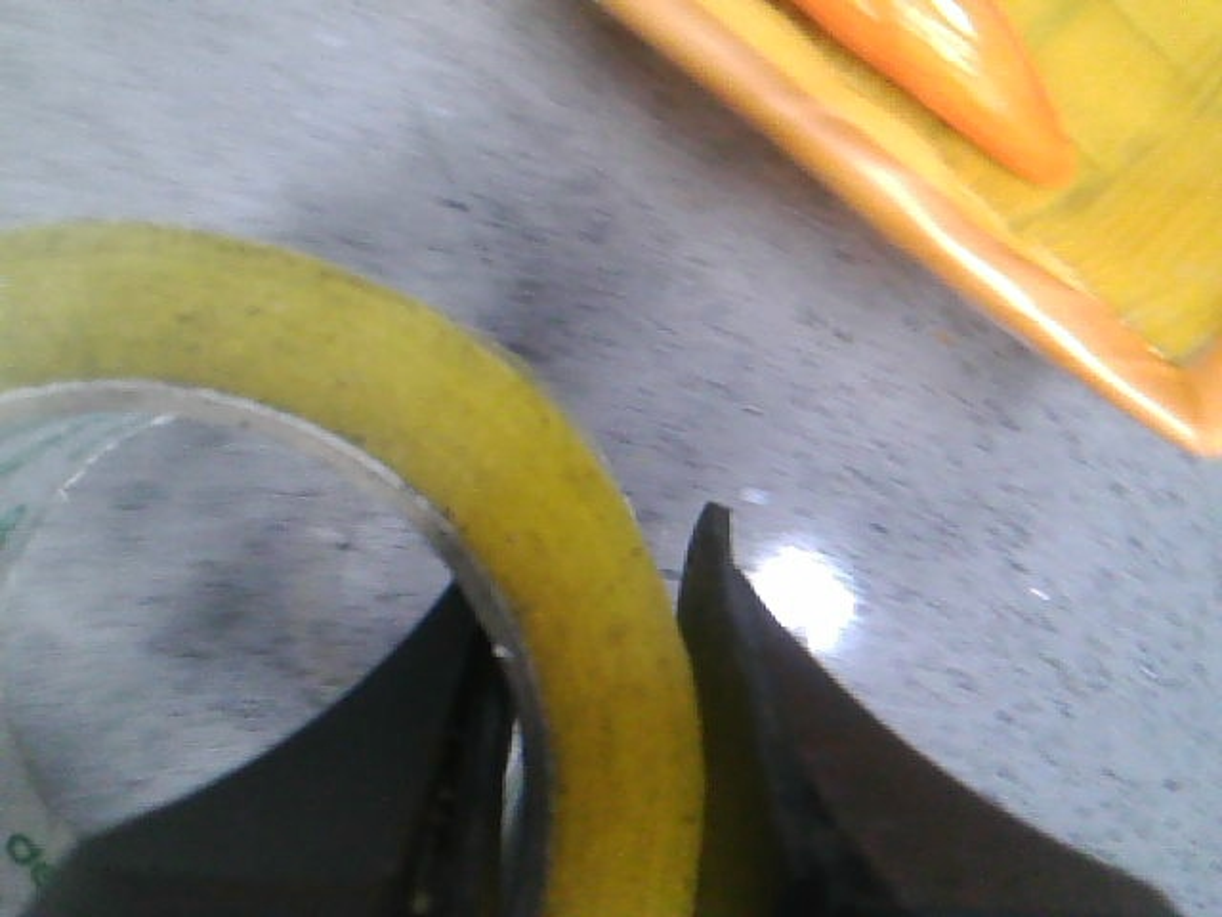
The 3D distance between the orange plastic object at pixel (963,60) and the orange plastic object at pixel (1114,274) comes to 0.05 m.
